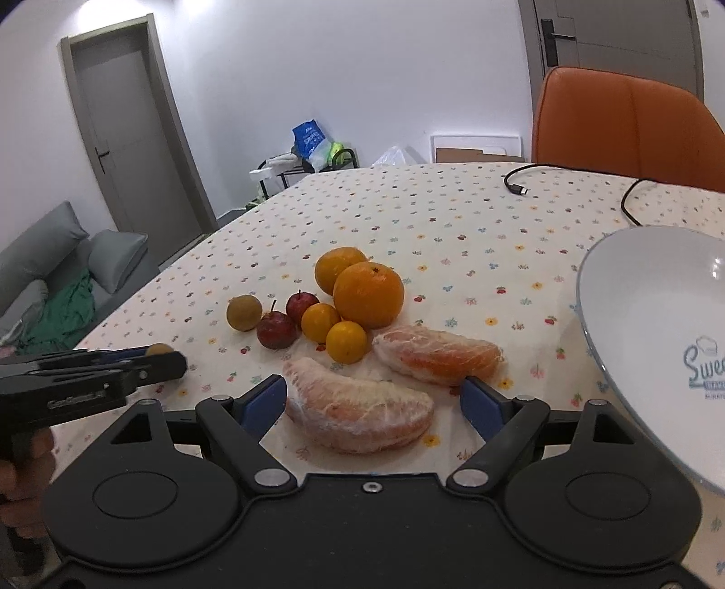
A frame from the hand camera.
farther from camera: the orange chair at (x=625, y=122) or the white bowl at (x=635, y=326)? the orange chair
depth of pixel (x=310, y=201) 1.5 ft
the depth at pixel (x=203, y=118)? 7.2 ft
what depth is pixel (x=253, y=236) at 1.3 ft
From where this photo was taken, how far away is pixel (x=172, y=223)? 7.9 ft
